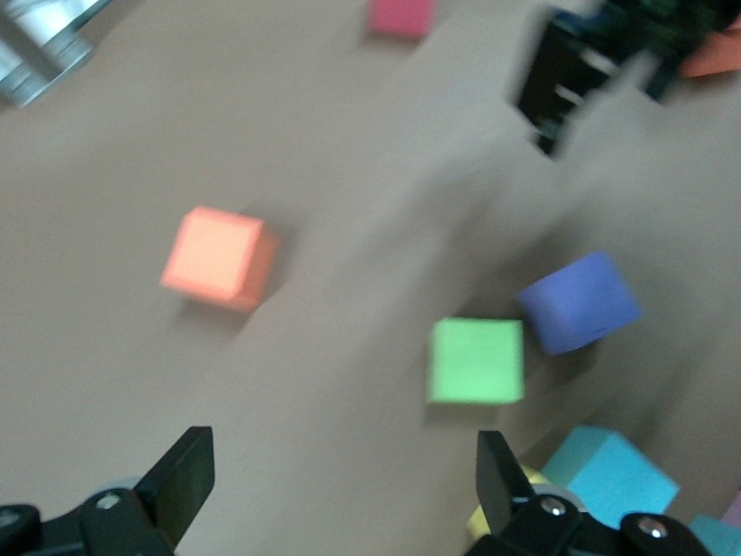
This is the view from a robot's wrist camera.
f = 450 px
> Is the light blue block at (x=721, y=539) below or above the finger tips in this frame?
below
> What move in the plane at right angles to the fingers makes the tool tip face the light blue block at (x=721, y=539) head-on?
10.4 inches right, then 5.5 inches down
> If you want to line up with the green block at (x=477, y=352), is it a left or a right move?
right
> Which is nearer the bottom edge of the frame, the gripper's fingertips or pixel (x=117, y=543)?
pixel (x=117, y=543)
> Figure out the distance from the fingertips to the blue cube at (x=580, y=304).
10.0 inches
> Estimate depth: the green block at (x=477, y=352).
13.3 inches
